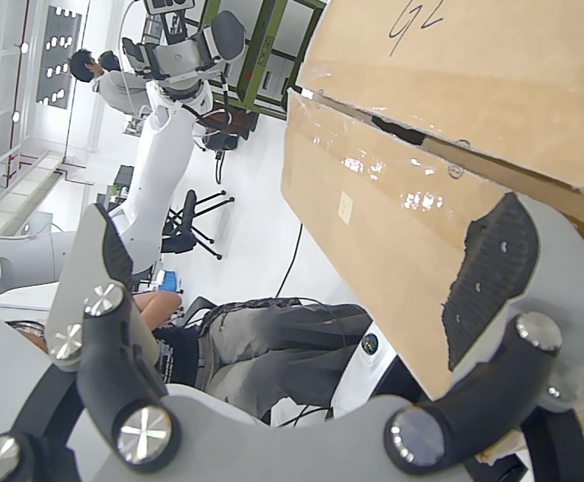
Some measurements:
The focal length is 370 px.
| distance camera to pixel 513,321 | 7 cm |
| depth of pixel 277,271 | 235 cm |
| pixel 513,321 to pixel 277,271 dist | 229 cm |
